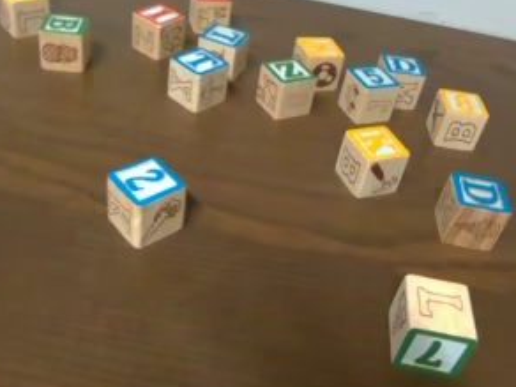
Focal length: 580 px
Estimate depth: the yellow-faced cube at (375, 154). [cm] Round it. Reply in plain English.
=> The yellow-faced cube at (375, 154) appears at a camera distance of 34 centimetres.
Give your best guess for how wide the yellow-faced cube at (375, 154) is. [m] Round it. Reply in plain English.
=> From the image, the width of the yellow-faced cube at (375, 154) is estimated at 0.04 metres.
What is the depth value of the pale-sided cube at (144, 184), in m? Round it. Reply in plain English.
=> From the lens, the pale-sided cube at (144, 184) is about 0.29 metres away.
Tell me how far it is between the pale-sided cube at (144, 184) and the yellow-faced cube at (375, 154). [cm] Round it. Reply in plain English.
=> A string stretched from the pale-sided cube at (144, 184) to the yellow-faced cube at (375, 154) would measure 14 centimetres.
